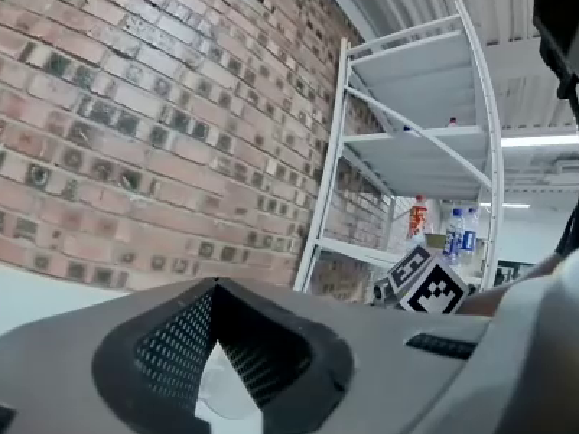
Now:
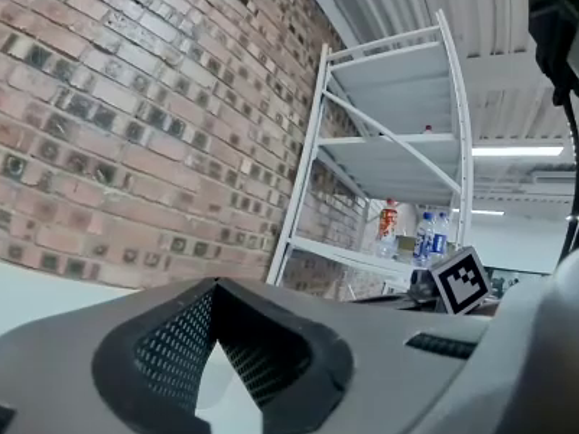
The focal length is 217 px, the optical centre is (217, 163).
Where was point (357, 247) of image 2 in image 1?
[384, 246]
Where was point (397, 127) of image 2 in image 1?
[422, 121]
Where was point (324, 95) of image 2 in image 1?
[346, 91]
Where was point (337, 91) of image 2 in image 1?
[358, 86]
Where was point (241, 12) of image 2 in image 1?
[258, 10]
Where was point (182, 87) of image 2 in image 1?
[204, 89]
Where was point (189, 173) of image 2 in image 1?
[215, 176]
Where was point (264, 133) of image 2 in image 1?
[288, 132]
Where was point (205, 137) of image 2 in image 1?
[229, 139]
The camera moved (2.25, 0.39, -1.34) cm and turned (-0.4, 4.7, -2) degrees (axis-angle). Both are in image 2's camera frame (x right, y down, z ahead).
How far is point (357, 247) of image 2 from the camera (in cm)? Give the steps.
In image 1: (384, 246)
Lens distortion: too large to triangulate
Depth ≈ 143.2 cm
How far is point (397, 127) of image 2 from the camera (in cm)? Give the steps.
In image 1: (422, 121)
Lens distortion: too large to triangulate
Depth ≈ 118.2 cm
